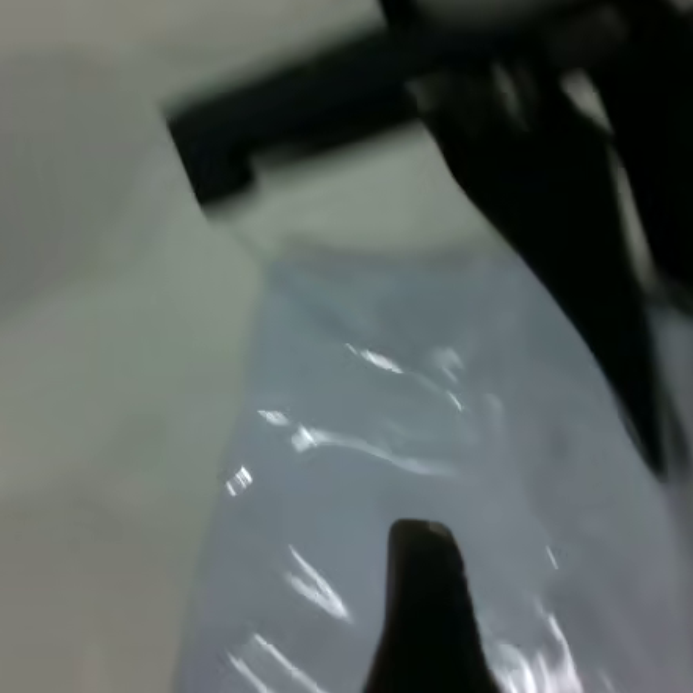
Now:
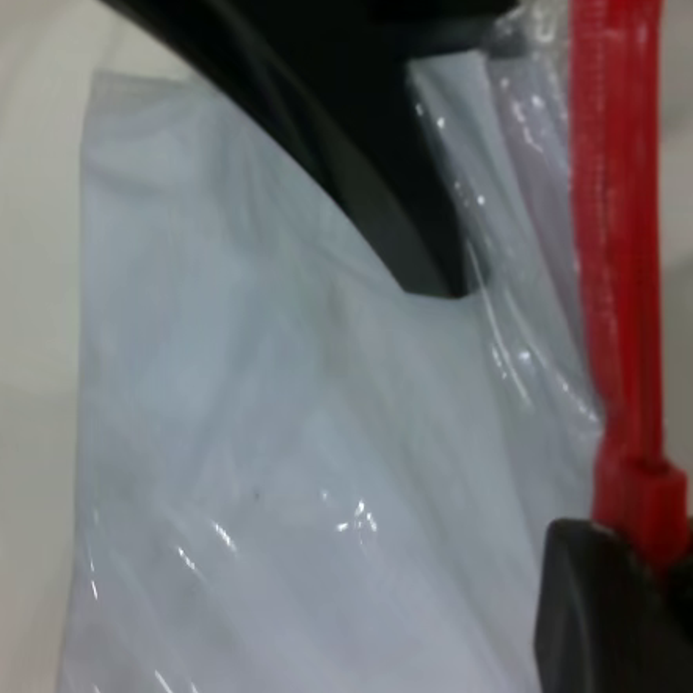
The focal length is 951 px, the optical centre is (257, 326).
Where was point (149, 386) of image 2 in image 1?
[278, 548]
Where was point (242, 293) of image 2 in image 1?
[389, 474]
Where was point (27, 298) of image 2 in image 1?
[157, 432]
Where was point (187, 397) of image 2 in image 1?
[317, 568]
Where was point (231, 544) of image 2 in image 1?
out of view
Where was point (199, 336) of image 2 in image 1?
[338, 507]
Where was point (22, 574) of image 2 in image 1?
out of view
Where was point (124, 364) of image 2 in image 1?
[253, 520]
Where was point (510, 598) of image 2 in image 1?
out of view
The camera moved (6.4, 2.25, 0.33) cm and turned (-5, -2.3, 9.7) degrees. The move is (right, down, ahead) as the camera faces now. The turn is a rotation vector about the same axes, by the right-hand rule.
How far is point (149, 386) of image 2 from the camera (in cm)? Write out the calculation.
Match in image 1: (278, 548)
Lens distortion: small
Corrected for the turn = (278, 548) rotated by (5, 2.3, -9.7) degrees = (345, 453)
Disparity in x = 345 - 149 = 196 px
Pixels from centre = 345 - 257 = 88 px
Depth = (focal length · move right - pixels from centre · move ahead) / disparity = (951 · 6.4 - 88 · 0.33) / 196 = (6086.4 - 29.04) / 196 = 6057.36 / 196 = 30.9 cm
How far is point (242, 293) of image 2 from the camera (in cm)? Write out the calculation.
Match in image 1: (389, 474)
Lens distortion: small
Corrected for the turn = (389, 474) rotated by (5, 2.3, -9.7) degrees = (443, 364)
Disparity in x = 443 - 242 = 201 px
Pixels from centre = 443 - 257 = 186 px
Depth = (focal length · move right - pixels from centre · move ahead) / disparity = (951 · 6.4 - 186 · 0.33) / 201 = (6086.4 - 61.38) / 201 = 6025.02 / 201 = 30.0 cm
